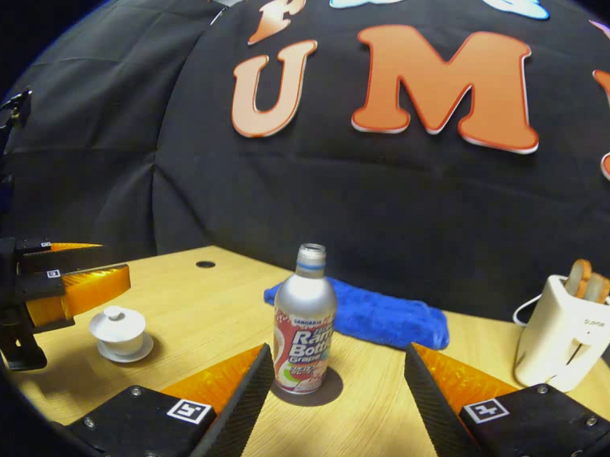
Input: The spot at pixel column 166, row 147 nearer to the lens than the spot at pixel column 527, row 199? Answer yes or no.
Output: no
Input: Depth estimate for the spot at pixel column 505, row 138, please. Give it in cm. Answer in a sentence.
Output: The spot at pixel column 505, row 138 is at a depth of 34.6 centimeters.
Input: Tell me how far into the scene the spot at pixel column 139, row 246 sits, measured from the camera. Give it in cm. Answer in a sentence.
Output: In camera coordinates, the spot at pixel column 139, row 246 has a depth of 82.9 centimeters.
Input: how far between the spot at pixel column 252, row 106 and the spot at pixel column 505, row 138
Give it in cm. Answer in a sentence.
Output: The Euclidean distance from the spot at pixel column 252, row 106 to the spot at pixel column 505, row 138 measures 63.7 centimeters.
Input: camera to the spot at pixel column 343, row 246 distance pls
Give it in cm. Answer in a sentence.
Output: The camera sees the spot at pixel column 343, row 246 at a depth of 59.8 centimeters.
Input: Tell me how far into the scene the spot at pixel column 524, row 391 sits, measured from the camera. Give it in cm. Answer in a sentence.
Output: The spot at pixel column 524, row 391 appears at a camera distance of 5.0 centimeters.
